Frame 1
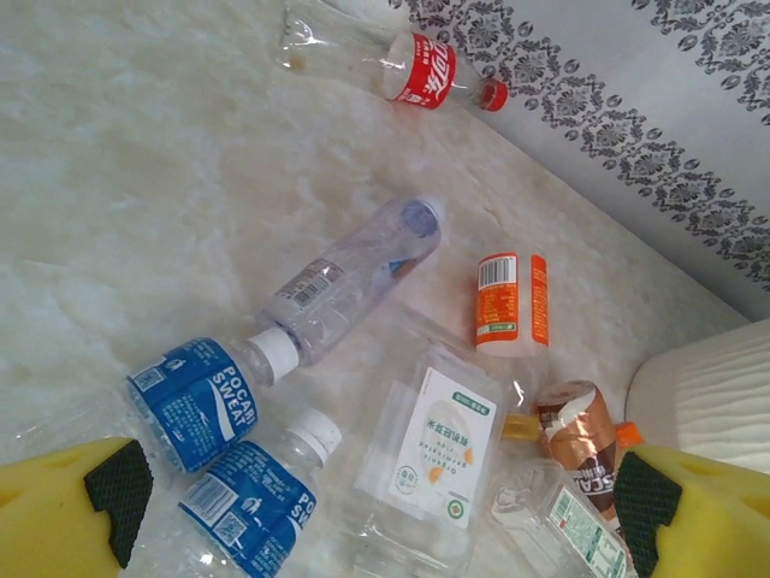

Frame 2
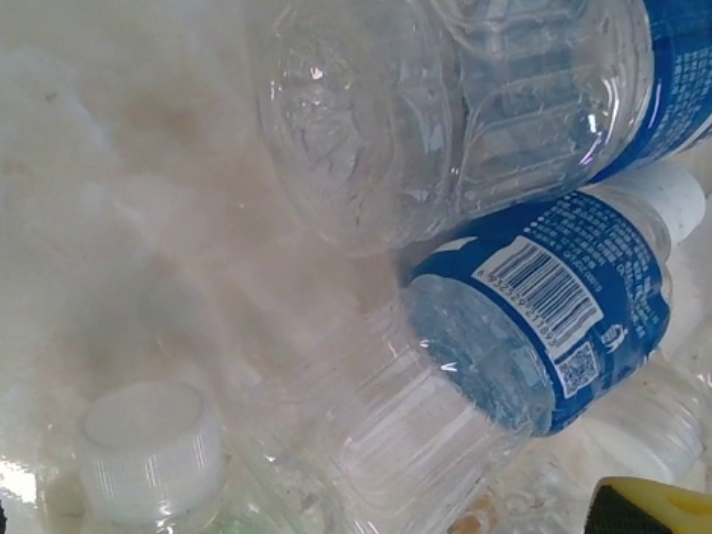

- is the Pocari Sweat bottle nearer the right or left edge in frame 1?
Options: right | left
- left
